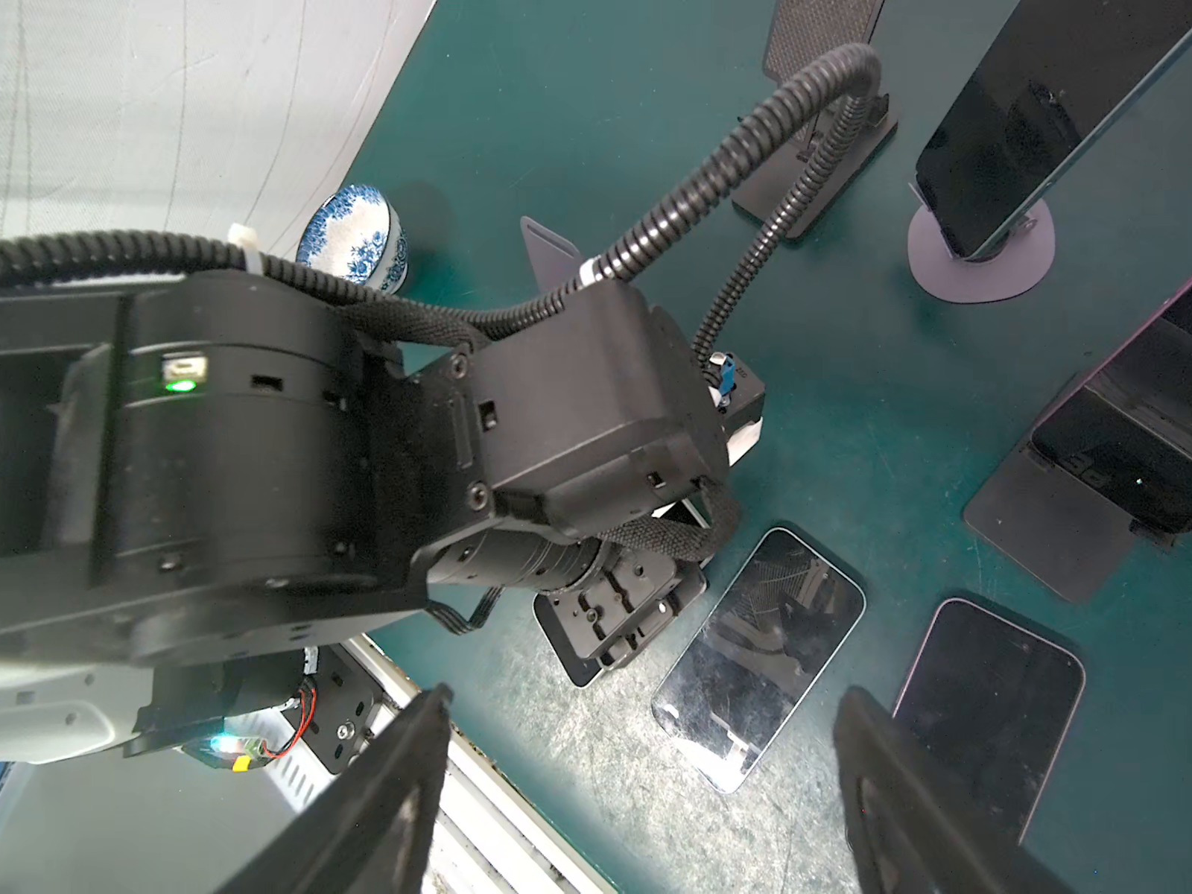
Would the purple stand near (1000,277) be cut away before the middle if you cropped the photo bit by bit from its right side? Yes
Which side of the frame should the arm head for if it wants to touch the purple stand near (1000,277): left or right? Right
